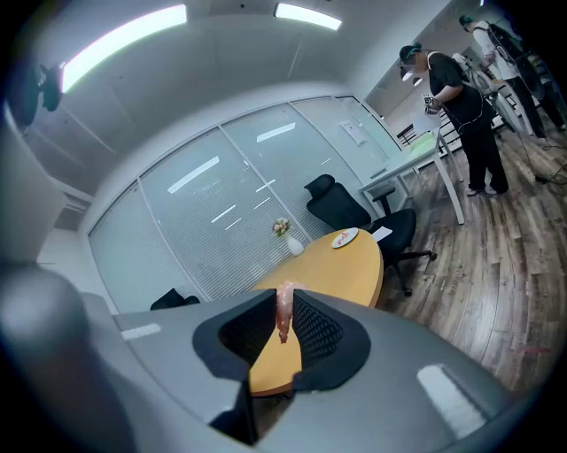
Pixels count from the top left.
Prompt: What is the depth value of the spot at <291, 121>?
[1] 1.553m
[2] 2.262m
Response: 1

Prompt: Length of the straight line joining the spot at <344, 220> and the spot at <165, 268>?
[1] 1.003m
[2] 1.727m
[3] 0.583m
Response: 2

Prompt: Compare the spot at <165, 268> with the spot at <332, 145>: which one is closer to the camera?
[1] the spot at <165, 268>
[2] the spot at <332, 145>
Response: 1

